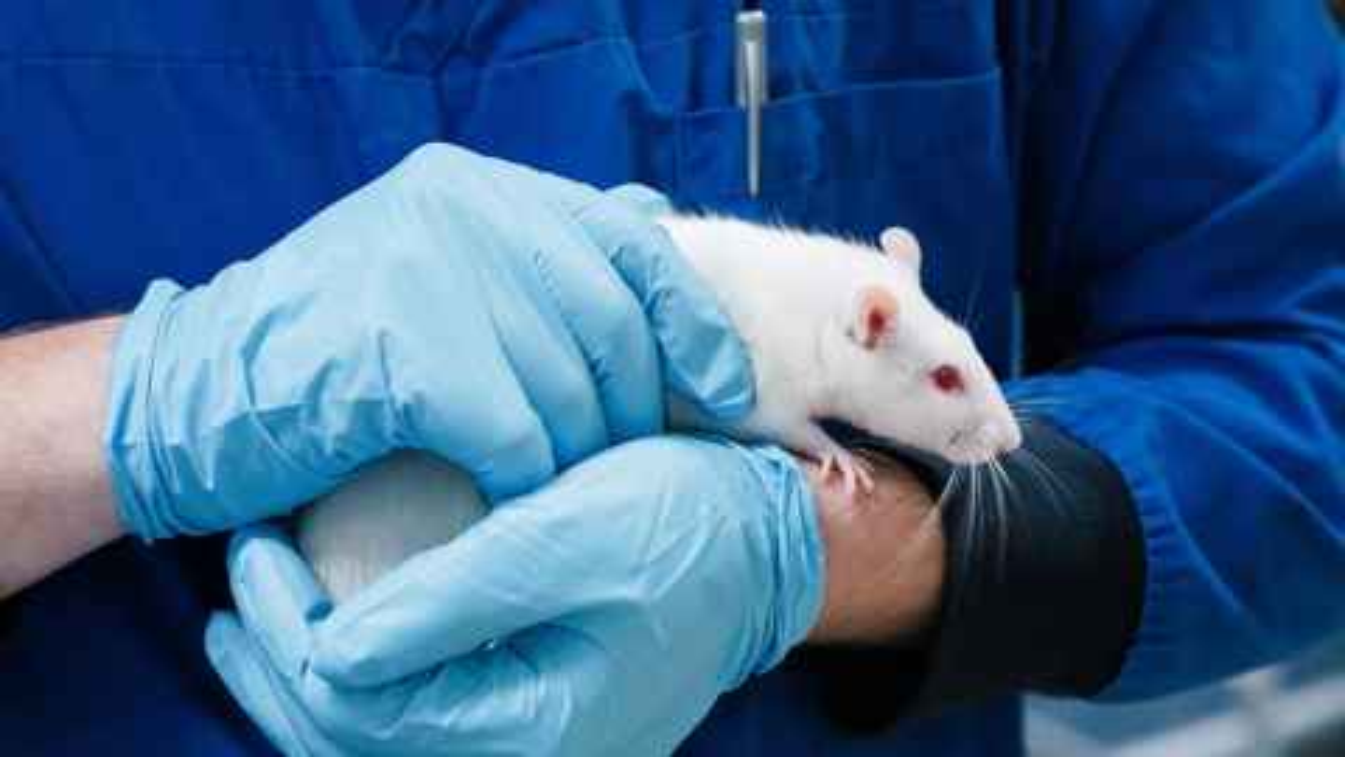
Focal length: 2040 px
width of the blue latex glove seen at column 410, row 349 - 10.2 centimetres.
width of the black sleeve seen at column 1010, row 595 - 12.7 centimetres.
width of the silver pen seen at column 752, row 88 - 1.1 centimetres.
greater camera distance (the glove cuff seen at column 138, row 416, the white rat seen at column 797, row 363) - The white rat.
